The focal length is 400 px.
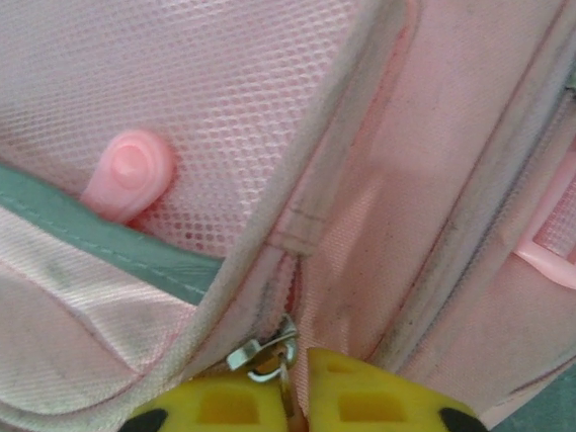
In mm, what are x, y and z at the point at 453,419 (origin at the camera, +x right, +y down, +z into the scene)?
(26, 31, 60)

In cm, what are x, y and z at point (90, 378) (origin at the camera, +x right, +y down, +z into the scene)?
(-4.3, 3.5, 8.7)

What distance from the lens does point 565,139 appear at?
10.2 centimetres

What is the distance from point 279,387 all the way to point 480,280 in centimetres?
6.9

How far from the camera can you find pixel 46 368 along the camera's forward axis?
90 mm

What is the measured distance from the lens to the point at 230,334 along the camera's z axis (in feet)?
0.248

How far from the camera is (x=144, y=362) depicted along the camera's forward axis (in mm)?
84

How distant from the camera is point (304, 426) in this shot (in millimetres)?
71

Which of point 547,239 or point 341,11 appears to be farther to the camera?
point 547,239

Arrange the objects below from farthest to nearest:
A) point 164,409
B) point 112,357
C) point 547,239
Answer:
point 547,239
point 112,357
point 164,409

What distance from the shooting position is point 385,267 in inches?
3.94

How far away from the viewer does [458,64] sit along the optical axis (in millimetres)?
95

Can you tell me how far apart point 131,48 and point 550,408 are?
20.3 centimetres

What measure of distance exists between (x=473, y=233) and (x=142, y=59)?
0.091 m

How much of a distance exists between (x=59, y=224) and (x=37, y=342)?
0.031 m

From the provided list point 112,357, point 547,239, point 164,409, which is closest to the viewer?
point 164,409

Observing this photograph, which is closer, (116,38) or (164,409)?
(164,409)

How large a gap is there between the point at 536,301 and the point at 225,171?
10.2cm

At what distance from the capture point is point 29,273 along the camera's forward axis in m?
0.091

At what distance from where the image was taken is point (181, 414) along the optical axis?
0.063 meters

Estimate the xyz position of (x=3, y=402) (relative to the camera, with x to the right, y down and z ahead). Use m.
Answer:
(-0.065, 0.043, 0.092)

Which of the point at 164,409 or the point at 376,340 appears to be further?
the point at 376,340
